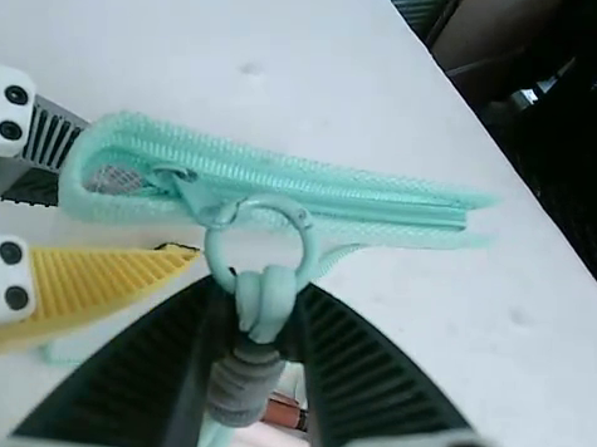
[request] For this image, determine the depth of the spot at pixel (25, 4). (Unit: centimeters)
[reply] Around 38.8 cm.
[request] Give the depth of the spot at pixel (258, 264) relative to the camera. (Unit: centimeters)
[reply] 36.2 cm or so.
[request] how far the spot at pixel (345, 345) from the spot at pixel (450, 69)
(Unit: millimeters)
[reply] About 1297 mm apart.
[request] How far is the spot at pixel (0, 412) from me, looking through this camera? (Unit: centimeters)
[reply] Around 27.1 cm.
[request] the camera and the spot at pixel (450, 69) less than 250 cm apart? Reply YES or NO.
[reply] YES.
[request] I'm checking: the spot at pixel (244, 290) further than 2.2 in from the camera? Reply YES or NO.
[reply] YES.
